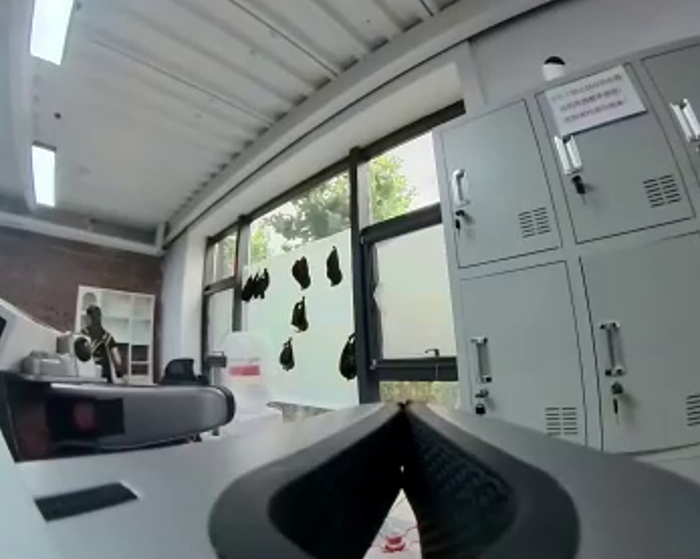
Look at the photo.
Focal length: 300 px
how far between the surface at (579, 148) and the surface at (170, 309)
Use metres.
approx. 4.48 m
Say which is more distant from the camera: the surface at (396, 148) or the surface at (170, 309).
the surface at (170, 309)
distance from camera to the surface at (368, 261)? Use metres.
approx. 1.93 m
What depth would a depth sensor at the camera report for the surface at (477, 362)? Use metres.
approx. 0.68 m
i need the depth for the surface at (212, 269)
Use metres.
approx. 3.83 m
